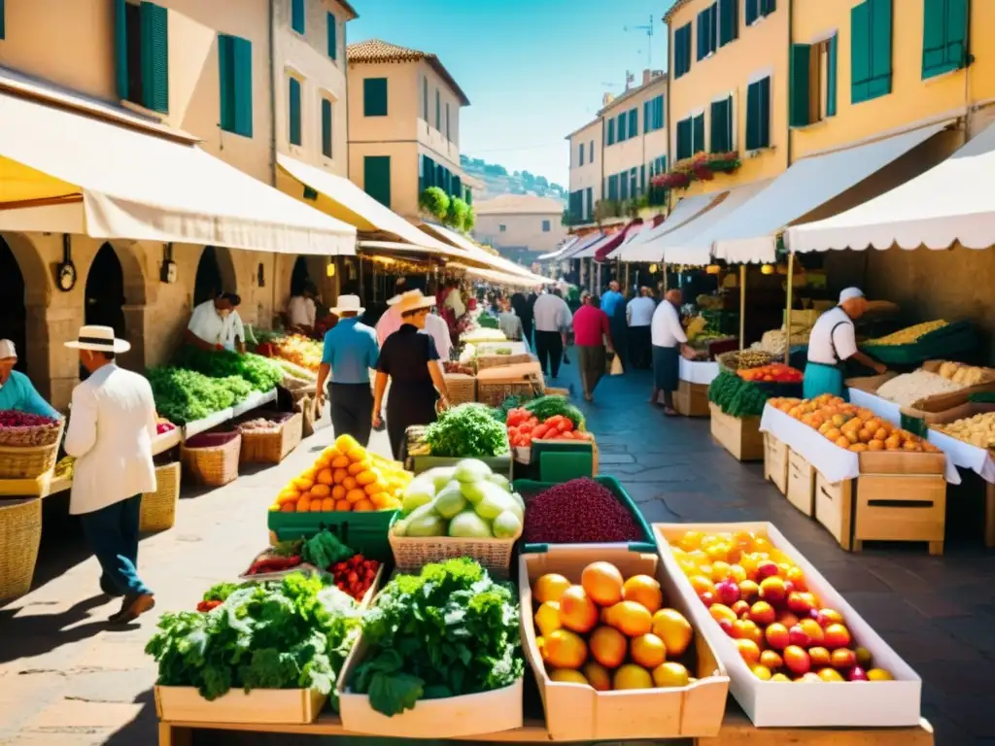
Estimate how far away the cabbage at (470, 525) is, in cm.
424.2
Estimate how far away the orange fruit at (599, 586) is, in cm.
370.1
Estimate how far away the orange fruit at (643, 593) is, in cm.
379.3
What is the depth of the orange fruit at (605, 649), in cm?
347.7
